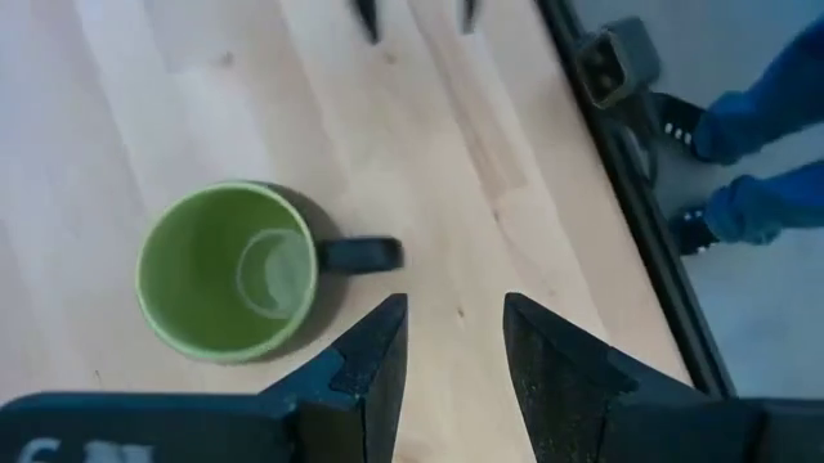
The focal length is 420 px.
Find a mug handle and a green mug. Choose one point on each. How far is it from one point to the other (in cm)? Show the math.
Mug handle: at (353, 256), depth ≈ 27.9 cm
Green mug: at (233, 261), depth ≈ 28.9 cm
Gap across the image ≈ 8.5 cm
Depth gap = 28.9 - 27.9 = 1.0 cm
Distance = sqrt(gap across the image^2 + depth gap^2) = sqrt(8.5^2 + 1.0^2) = 8.6 cm
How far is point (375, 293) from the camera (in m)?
0.298
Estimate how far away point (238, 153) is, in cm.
29.9
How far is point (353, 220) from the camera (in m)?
0.301
